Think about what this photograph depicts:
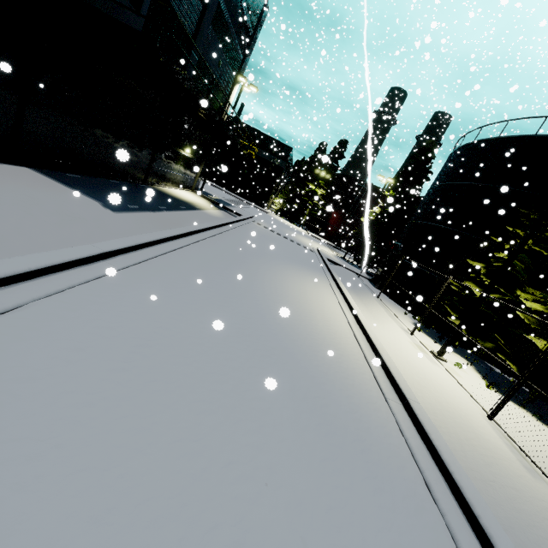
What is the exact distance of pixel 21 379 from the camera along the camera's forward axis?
2.88m

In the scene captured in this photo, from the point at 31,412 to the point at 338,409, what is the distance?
4.39 m

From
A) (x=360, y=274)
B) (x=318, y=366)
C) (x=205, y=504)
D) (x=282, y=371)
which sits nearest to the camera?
(x=205, y=504)

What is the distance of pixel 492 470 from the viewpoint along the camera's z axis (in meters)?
5.52

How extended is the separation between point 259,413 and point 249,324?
2.56 m

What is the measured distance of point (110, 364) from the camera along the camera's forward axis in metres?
3.59

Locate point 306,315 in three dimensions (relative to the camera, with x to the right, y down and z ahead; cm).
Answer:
(107, 135, 888)

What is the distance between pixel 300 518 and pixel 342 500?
2.36 ft

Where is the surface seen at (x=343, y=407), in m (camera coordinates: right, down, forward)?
(1.31, 2.50, 5.14)

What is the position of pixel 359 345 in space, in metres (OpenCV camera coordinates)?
(2.67, 2.24, 8.59)

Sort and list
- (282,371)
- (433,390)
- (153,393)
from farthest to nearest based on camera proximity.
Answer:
(433,390) → (282,371) → (153,393)

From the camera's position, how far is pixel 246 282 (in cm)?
909

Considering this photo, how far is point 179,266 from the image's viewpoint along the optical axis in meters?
7.64

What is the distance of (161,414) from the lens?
327 centimetres

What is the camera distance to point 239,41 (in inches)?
781

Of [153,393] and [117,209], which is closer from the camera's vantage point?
[153,393]

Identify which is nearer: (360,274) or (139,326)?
(139,326)

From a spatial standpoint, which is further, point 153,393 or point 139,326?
point 139,326

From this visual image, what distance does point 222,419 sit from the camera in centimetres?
361

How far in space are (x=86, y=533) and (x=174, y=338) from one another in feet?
9.00

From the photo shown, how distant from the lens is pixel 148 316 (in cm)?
489

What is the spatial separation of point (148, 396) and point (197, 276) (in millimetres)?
4435

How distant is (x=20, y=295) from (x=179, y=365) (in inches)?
93.6
